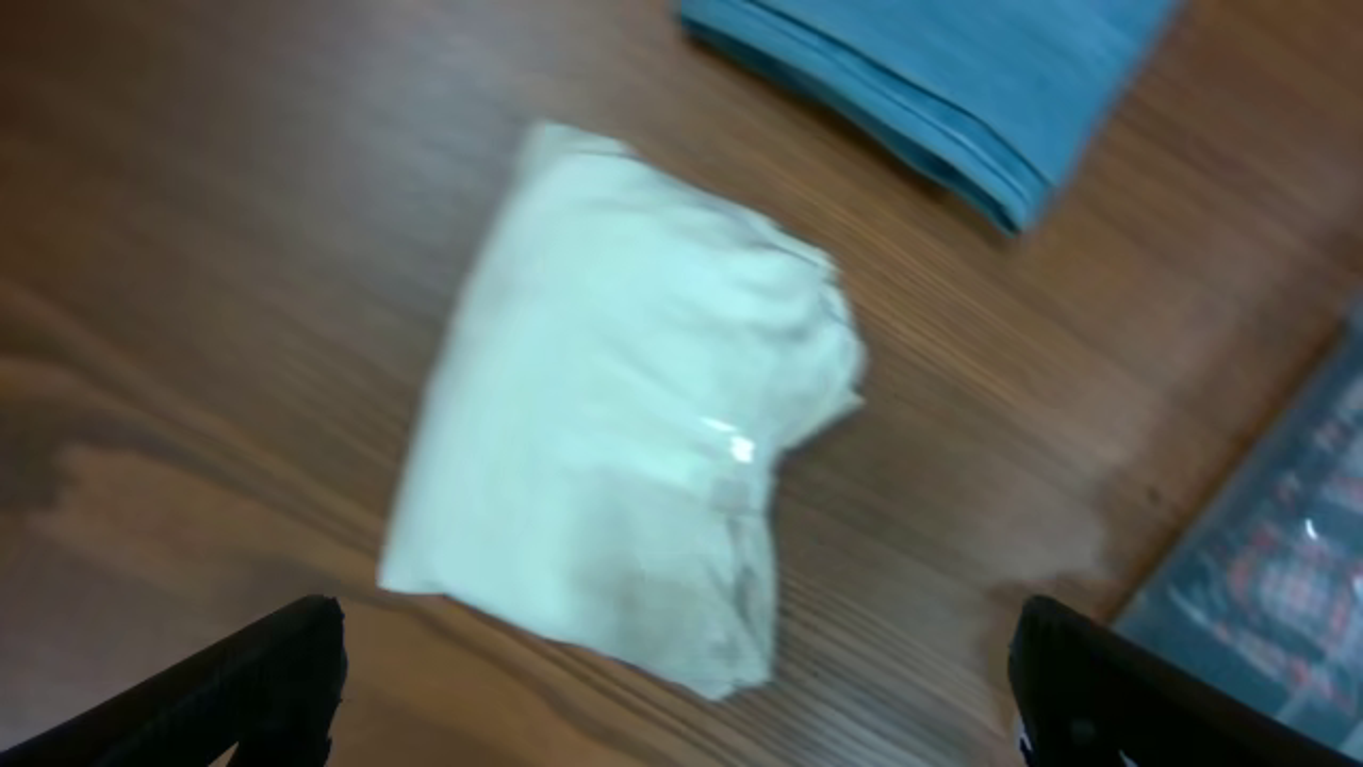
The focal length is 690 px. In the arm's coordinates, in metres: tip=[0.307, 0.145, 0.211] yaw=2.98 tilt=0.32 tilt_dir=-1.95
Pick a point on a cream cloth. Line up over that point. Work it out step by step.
Cream cloth: pixel (629, 480)
Going straight down, the gripper lands at: (649, 412)
Gap right in the picture ≈ -0.007 m
Gap up in the picture ≈ -0.025 m
Picture right, in the arm's axes = (cos(yaw), sin(yaw)) = (cos(2.98), sin(2.98)) = (-0.987, 0.161)
Picture up, in the arm's axes = (-sin(yaw), cos(yaw)) = (-0.161, -0.987)
Move = gap right · picture right + gap up · picture up = -0.007 · (-0.987, 0.161) + (-0.025) · (-0.161, -0.987) = (0.011, 0.024) m
Goal = tip + move = (0.307, 0.145) + (0.011, 0.024) = (0.318, 0.169) m
Distance to move = √(0.011² + 0.024²) = 0.026 m
Lined up before moving (within 0.02 m)? 0.026 ≥ 0.02, so no
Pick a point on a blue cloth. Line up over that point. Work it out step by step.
Blue cloth: pixel (938, 75)
Going straight down, the gripper lands at: (649, 412)
Gap right in the picture ≈ 0.109 m
Gap up in the picture ≈ 0.128 m
Picture right, in the arm's axes = (cos(yaw), sin(yaw)) = (cos(2.98), sin(2.98)) = (-0.987, 0.161)
Picture up, in the arm's axes = (-sin(yaw), cos(yaw)) = (-0.161, -0.987)
Move = gap right · picture right + gap up · picture up = 0.109 · (-0.987, 0.161) + 0.128 · (-0.161, -0.987) = (-0.128, -0.109) m
Goal = tip + move = (0.307, 0.145) + (-0.128, -0.109) = (0.179, 0.036) m
Distance to move = √((-0.128)² + (-0.109)²) = 0.168 m
Lined up before moving (within 0.02 m)? 0.168 ≥ 0.02, so no
